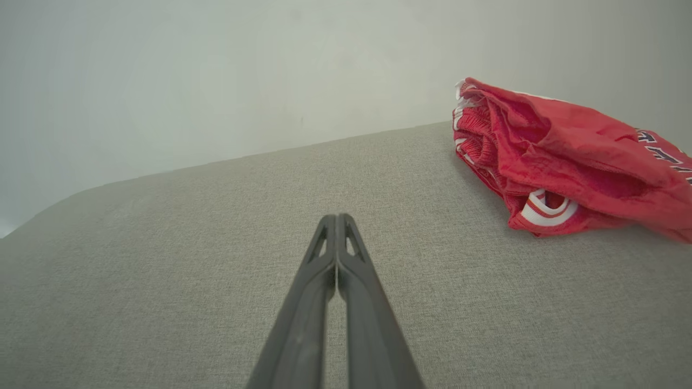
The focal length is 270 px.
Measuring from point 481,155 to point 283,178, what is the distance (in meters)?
0.245

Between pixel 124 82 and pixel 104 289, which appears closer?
pixel 104 289

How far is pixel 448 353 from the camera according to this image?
16.2 cm

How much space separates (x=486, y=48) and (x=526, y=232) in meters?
0.530

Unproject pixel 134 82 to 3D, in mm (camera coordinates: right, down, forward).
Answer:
(-503, -313, 608)

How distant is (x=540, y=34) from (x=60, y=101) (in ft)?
3.758

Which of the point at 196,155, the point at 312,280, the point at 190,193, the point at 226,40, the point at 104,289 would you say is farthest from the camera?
the point at 196,155

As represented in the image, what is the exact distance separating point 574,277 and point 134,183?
62.5 centimetres

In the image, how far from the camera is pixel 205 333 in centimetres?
20.0

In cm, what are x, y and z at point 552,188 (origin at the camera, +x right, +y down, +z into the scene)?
(14.7, -1.8, 18.5)

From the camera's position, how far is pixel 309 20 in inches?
21.21

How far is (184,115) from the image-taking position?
0.649 metres

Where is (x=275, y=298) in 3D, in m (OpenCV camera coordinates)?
(-0.057, 0.068, 0.212)

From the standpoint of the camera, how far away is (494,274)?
0.194m

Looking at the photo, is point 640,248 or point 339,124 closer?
point 640,248

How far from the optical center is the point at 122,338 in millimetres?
210

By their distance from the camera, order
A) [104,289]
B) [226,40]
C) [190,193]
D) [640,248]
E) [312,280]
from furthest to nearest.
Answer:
[226,40], [190,193], [104,289], [640,248], [312,280]

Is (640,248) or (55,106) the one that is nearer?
(640,248)

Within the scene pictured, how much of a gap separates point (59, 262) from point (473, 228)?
0.461 m

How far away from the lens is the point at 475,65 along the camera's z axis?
22.74 inches

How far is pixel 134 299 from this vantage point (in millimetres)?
236

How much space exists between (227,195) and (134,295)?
0.155 metres

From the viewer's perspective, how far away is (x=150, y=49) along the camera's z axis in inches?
22.45
